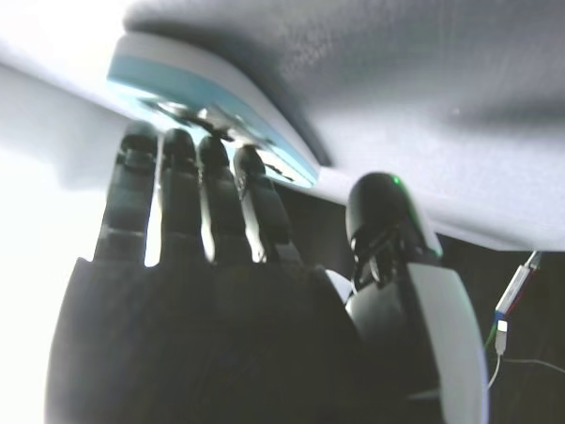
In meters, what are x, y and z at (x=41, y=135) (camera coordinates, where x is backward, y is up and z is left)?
(-0.436, 0.106, 0.334)

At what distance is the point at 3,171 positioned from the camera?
16.06 inches

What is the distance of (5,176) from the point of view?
1.344 ft

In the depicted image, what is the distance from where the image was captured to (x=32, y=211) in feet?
1.434

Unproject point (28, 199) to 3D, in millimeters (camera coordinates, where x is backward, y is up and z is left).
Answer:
(-432, 18, 353)

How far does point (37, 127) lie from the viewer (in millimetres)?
431

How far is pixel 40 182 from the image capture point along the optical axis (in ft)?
1.446

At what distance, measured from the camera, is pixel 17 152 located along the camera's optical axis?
41.7 cm

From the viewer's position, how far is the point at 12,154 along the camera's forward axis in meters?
0.414

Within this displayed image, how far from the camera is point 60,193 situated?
0.461m

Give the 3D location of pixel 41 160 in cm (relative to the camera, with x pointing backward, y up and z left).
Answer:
(-44.0, 7.2, 33.7)

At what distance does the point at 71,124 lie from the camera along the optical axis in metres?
0.462
